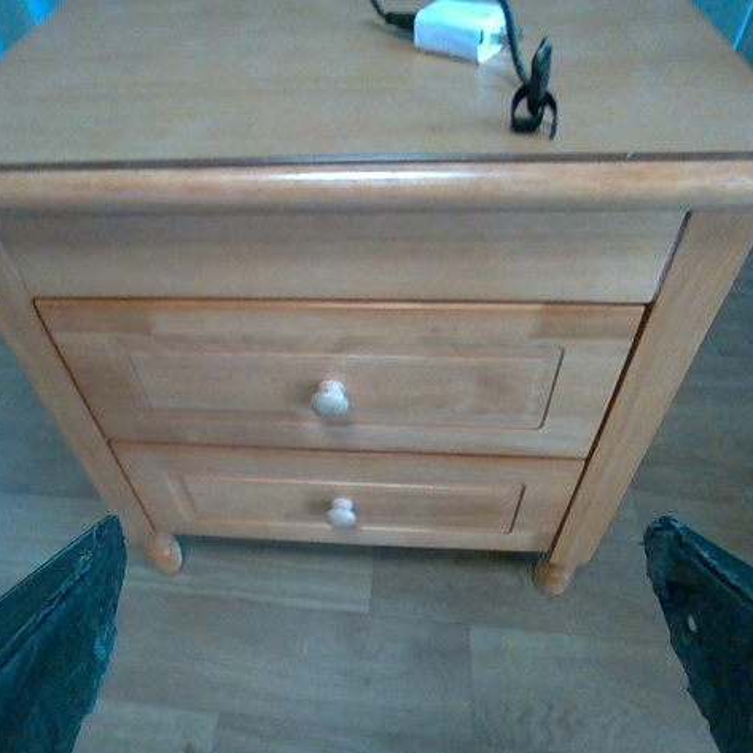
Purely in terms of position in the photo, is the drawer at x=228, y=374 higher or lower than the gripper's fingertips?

In the photo, the drawer at x=228, y=374 appears higher than the gripper's fingertips.

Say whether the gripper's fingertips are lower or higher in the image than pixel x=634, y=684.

The gripper's fingertips are higher in the image.

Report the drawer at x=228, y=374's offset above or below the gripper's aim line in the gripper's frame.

Shift 146 mm down.

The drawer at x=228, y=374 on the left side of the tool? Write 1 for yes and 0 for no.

1

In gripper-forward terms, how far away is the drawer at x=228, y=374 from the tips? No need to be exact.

Roughly 318 mm ahead of the tips.

